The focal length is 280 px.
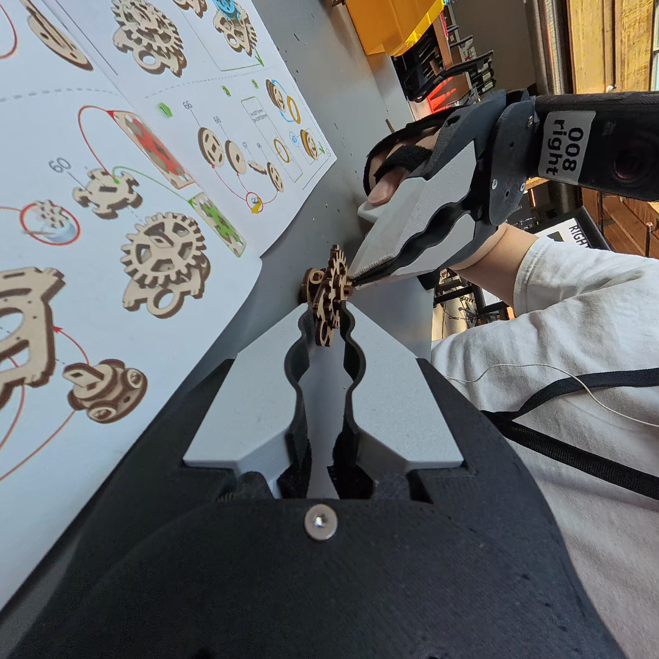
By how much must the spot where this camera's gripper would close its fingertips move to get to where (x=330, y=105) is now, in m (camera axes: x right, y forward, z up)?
(0.001, 0.101, 0.191)

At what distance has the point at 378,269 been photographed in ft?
0.522

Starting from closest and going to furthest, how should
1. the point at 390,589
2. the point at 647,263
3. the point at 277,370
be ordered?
the point at 390,589 → the point at 277,370 → the point at 647,263

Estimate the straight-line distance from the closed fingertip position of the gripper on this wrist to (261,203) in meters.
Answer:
0.063

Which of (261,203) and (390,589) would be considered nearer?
(390,589)

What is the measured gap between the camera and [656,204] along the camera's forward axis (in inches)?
170.81

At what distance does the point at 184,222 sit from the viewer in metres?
0.094

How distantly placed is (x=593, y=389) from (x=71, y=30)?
1.266ft

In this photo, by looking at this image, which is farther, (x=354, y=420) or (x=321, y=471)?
(x=321, y=471)

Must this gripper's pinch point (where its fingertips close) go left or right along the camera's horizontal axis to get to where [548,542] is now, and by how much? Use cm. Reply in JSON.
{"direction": "right", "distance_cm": 4.1}

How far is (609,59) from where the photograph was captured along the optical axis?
4.615 m

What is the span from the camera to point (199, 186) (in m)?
0.115

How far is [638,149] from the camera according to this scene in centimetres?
14.0

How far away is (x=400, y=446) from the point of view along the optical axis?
2.63 inches

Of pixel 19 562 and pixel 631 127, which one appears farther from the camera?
pixel 631 127

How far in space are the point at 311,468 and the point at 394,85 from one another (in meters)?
0.658

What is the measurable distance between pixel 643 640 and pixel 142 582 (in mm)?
306

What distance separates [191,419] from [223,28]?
211mm

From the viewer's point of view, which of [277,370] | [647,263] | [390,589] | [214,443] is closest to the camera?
[390,589]

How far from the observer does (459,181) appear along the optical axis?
0.531 ft

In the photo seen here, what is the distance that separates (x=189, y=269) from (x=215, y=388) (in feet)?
0.132

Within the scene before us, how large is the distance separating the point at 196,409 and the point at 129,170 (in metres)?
0.074

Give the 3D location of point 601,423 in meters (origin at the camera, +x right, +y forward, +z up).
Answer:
(0.223, 0.227, -0.077)

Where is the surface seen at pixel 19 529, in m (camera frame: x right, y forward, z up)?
(-0.066, 0.058, -0.042)

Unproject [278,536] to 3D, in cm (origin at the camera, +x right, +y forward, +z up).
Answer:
(-0.9, 4.8, -3.6)

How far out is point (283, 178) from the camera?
166 millimetres

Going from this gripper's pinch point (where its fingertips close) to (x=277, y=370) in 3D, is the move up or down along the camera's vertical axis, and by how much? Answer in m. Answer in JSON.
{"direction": "down", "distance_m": 0.028}
